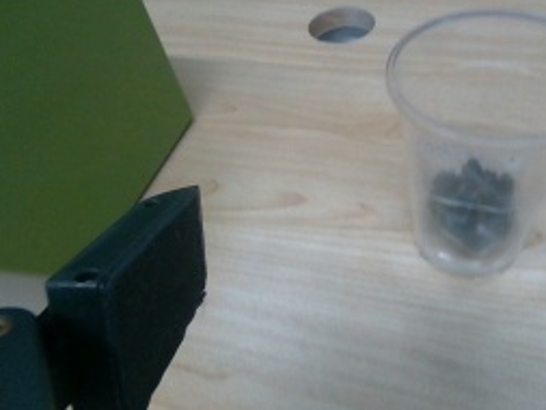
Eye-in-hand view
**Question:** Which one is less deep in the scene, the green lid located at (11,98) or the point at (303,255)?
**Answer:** the green lid located at (11,98)

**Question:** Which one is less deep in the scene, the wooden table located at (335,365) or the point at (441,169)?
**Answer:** the point at (441,169)

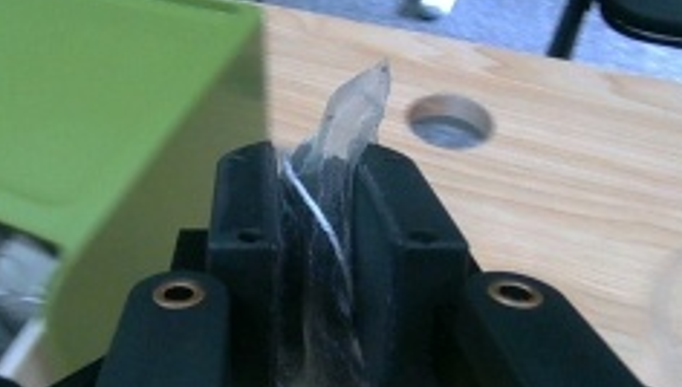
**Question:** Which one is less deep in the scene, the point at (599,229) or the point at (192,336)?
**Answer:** the point at (192,336)

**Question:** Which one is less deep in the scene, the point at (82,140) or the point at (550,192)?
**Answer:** the point at (82,140)

